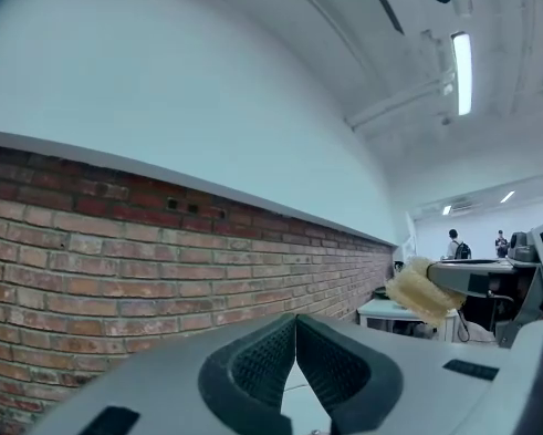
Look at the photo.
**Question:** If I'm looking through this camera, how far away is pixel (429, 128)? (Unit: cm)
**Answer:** approximately 196.9 centimetres

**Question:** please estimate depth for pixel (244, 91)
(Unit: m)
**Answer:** approximately 0.739 metres

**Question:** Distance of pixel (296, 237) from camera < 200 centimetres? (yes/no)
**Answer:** yes

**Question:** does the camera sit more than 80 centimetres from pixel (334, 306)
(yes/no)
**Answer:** yes

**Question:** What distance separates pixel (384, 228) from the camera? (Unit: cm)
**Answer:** approximately 188.0 centimetres

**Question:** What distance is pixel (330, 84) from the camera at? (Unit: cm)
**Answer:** approximately 161.9 centimetres

